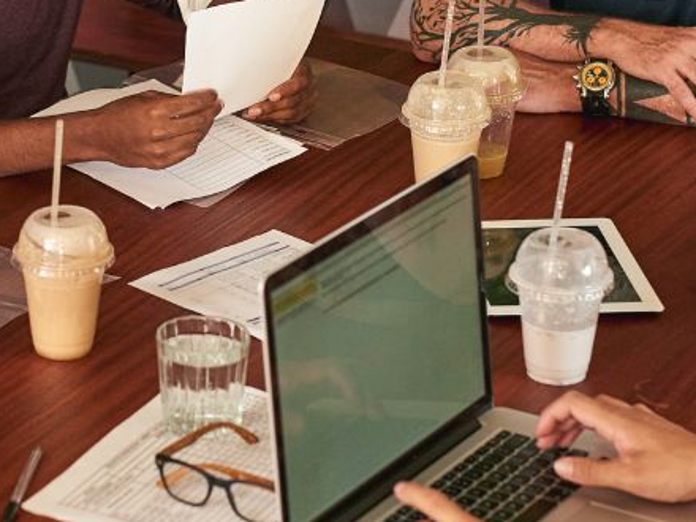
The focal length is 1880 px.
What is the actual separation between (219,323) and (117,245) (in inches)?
15.5

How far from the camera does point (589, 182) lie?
2387 millimetres

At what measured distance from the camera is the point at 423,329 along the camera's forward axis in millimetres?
1634

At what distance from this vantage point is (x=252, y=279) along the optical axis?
202 cm

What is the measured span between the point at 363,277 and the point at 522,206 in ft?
2.54

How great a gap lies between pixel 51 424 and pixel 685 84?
119cm

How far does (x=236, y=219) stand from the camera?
2.20 meters

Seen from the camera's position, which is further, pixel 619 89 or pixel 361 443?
pixel 619 89

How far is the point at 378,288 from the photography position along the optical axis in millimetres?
1561

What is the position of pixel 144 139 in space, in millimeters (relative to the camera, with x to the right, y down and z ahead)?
(-245, -146, 2254)

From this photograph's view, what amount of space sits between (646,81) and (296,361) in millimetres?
1261

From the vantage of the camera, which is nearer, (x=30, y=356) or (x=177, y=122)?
(x=30, y=356)

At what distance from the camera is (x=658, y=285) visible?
2.09 m

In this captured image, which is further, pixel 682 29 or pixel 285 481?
pixel 682 29

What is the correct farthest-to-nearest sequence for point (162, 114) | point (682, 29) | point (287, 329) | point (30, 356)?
point (682, 29)
point (162, 114)
point (30, 356)
point (287, 329)

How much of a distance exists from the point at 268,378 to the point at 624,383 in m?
0.57

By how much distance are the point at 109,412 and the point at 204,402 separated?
96mm

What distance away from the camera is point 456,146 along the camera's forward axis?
2.27 meters

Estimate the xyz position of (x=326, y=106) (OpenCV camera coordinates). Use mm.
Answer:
(-29, -211, 2575)

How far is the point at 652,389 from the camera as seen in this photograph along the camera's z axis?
1.86 m

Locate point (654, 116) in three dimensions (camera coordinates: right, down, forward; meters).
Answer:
(0.41, -0.20, 2.60)

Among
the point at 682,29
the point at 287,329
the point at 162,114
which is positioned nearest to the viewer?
the point at 287,329

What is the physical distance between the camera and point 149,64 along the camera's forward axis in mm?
2954
